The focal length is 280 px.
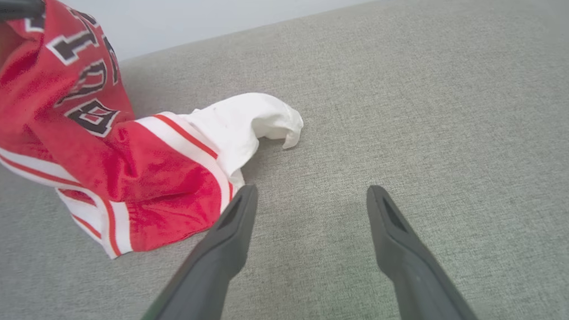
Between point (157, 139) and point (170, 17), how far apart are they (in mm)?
424

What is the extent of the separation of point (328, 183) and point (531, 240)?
12.0 centimetres

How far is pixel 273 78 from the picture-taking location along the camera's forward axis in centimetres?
26.0

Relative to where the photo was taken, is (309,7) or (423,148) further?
(309,7)

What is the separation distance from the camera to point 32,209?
226mm

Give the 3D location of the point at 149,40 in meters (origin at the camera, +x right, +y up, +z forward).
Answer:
(-0.252, 0.224, 0.519)

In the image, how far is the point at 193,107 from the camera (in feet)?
0.841

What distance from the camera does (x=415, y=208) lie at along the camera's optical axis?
0.538ft

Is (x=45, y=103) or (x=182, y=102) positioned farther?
(x=182, y=102)

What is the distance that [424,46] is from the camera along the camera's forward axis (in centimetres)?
25.0

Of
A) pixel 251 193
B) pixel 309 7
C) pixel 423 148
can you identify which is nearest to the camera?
pixel 251 193

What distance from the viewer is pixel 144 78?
0.309 metres

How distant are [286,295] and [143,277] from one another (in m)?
0.090

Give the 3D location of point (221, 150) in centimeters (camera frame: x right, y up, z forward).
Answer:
(-3.9, 0.6, 17.6)

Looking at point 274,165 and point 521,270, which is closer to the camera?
point 521,270

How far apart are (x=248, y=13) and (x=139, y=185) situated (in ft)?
1.419

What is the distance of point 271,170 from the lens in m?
0.198

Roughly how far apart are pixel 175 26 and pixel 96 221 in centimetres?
43.2

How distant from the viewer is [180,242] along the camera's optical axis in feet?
0.601

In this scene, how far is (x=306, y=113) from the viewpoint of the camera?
22.4 cm

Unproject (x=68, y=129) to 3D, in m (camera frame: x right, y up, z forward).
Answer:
(-0.118, 0.017, 0.156)

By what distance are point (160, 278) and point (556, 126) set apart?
0.284m

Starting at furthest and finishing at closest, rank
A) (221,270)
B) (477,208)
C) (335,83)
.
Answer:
(335,83), (477,208), (221,270)
